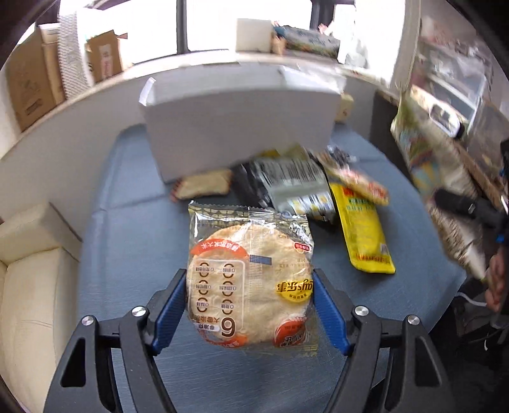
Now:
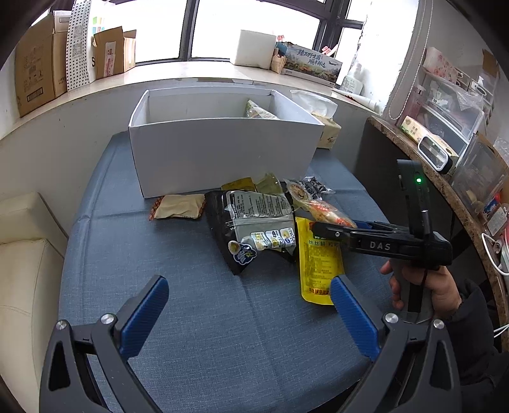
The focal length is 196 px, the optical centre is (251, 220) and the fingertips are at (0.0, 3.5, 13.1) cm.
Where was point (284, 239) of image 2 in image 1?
[323, 204]
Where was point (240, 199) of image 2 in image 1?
[270, 167]
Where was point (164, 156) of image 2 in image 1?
[182, 133]
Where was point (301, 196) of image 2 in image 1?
[329, 163]
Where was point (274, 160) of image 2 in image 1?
[297, 131]
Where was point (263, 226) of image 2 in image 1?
[299, 193]
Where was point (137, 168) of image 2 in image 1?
[153, 152]
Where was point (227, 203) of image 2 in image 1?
[258, 172]
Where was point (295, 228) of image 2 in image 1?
[331, 193]
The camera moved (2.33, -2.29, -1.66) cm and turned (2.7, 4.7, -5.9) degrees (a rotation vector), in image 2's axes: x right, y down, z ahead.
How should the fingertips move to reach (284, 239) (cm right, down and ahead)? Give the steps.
Same point in image 1: (323, 204)
Lens distortion: too large to triangulate
Estimated depth ≈ 22.6 cm
Right of the camera = (x - centre x) · depth / focal length = (284 - 251) · 22.6 / 196 = 3.8 cm
Down from the camera = (y - centre y) · depth / focal length = (239 - 220) · 22.6 / 196 = 2.2 cm
From the fingertips = (right, down, depth) - fingertips = (3.8, 2.2, 22.6) - (0.0, 3.5, 13.1) = (3.8, -1.3, 9.5) cm
Between the fingers? no
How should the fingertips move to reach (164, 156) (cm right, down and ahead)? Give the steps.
Same point in image 1: (182, 133)
Lens distortion: too large to triangulate
Estimated depth ≈ 22.8 cm
Right of the camera ≈ -11.2 cm
Down from the camera ≈ -8.3 cm
From the fingertips = (right, down, depth) - fingertips = (-11.2, -8.3, 22.8) - (0.0, 3.5, 13.1) = (-11.2, -11.8, 9.7) cm
Between the fingers? no
